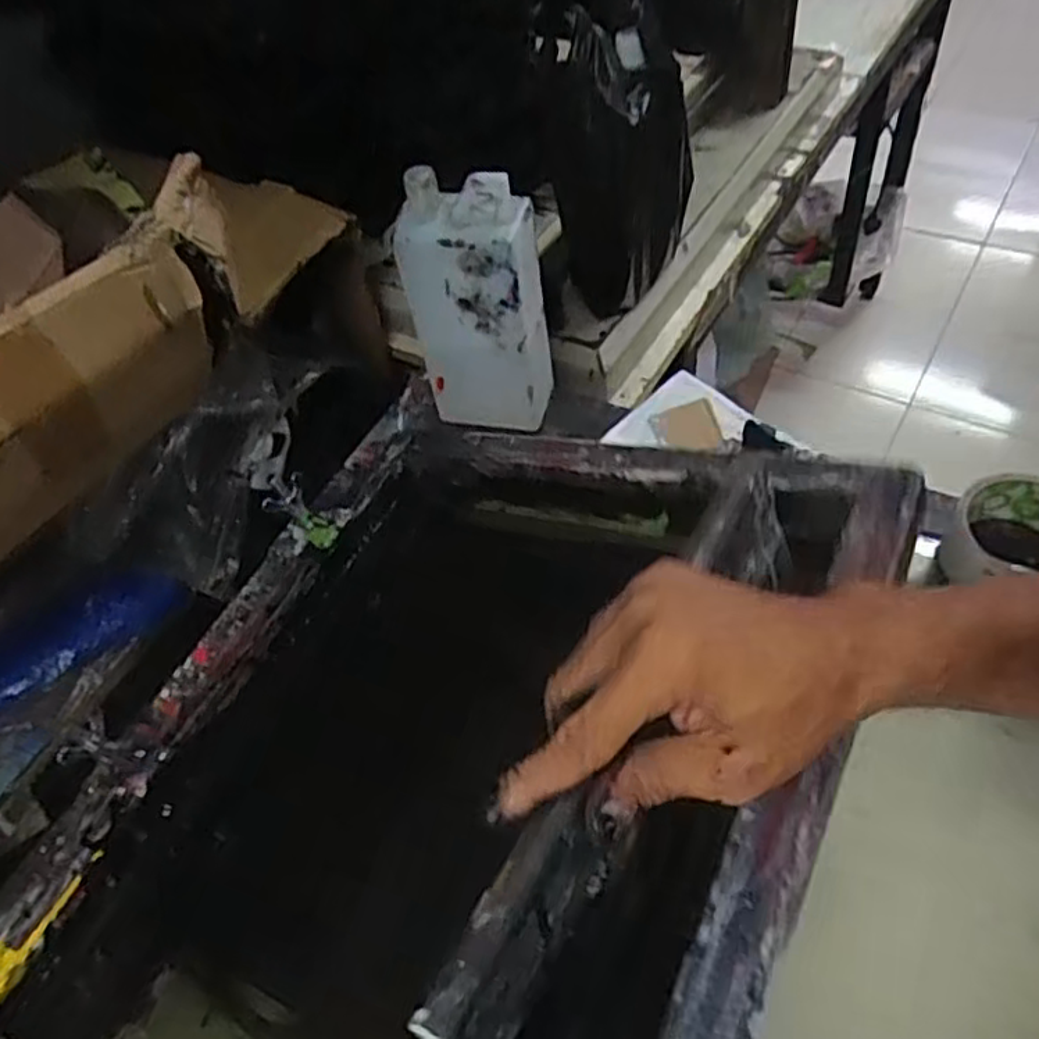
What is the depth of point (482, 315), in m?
0.620
